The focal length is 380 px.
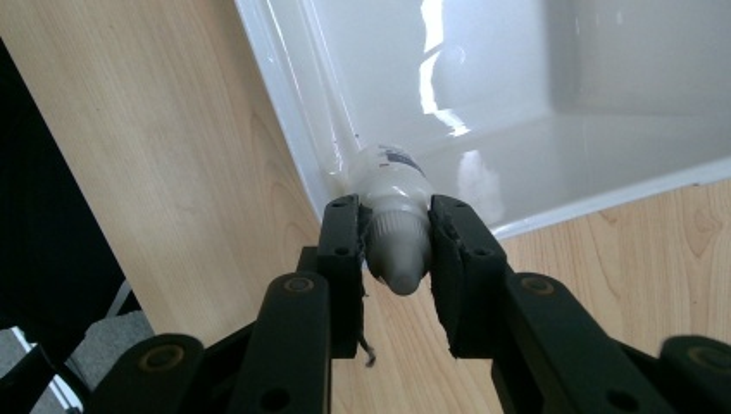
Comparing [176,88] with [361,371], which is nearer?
[176,88]

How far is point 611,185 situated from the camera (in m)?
0.13

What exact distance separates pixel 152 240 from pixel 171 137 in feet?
0.24

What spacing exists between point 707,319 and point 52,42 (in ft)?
1.65

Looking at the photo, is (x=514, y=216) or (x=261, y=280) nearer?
(x=514, y=216)

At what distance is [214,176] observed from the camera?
0.25 meters

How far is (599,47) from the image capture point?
0.23 m

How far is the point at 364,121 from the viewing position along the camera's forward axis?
23.7 cm

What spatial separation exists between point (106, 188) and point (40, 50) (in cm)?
8.6

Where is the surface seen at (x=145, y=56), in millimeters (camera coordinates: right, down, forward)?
(-131, -90, 222)

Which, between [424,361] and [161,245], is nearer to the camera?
[161,245]

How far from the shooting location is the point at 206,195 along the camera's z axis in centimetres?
24.9

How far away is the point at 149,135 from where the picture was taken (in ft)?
0.77

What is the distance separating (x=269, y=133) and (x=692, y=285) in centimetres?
33.6

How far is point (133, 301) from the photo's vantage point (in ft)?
1.28

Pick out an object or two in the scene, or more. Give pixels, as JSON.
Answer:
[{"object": "small squeeze bottle", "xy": [395, 207]}, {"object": "grey pointed cap", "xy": [399, 259]}]

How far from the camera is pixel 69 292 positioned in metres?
0.37

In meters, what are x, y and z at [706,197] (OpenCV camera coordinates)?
(0.244, -0.006, 0.266)
